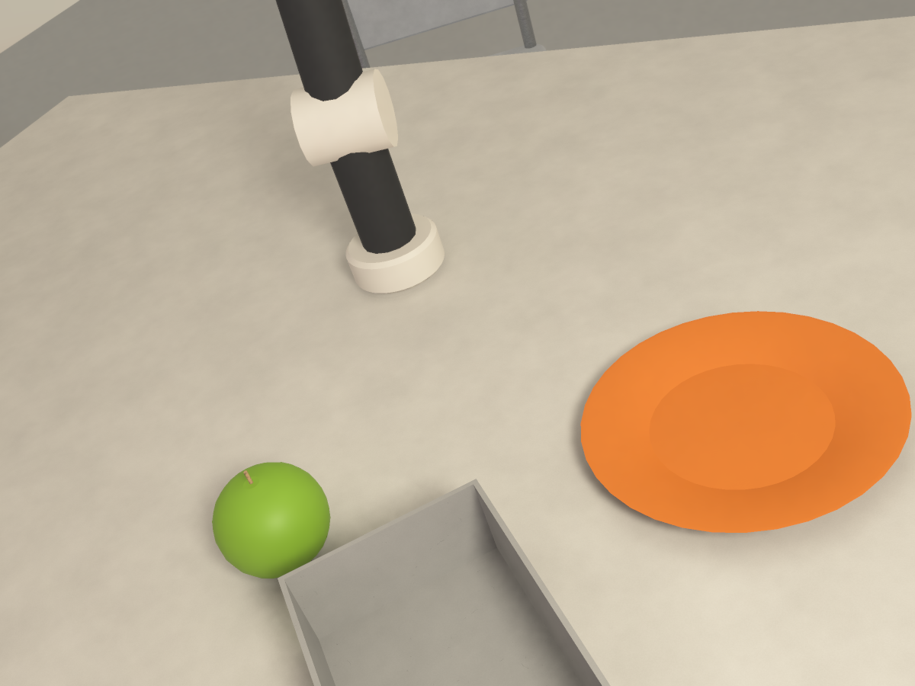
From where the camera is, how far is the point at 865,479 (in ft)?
2.00

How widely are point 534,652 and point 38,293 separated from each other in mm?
778

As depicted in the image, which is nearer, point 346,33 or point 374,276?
point 346,33

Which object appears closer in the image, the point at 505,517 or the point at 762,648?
the point at 762,648

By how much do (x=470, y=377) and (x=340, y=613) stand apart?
23.8 cm

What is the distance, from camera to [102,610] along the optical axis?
2.368 ft

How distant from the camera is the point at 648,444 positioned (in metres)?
0.70

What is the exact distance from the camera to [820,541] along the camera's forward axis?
1.981ft

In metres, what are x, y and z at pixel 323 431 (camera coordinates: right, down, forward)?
(-0.105, 0.069, 0.811)

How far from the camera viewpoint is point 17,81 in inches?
194.76

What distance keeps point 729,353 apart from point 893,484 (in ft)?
0.52

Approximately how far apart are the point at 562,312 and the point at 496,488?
196mm

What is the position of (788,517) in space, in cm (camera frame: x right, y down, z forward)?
(19.4, 10.2, 60.5)

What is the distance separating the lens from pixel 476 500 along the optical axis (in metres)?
0.64

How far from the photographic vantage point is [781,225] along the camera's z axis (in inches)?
33.81

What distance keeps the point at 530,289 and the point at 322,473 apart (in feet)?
0.81

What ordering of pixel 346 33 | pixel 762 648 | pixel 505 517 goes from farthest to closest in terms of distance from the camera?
pixel 346 33 > pixel 505 517 > pixel 762 648

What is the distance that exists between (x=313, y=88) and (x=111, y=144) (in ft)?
2.29

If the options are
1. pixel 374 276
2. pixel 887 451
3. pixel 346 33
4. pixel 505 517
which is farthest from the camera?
pixel 374 276

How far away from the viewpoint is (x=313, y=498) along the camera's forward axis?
675 mm

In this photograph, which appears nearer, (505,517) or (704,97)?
(505,517)

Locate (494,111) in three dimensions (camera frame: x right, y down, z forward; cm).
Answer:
(4.2, -26.6, 118.4)

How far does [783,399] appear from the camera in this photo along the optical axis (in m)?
0.70
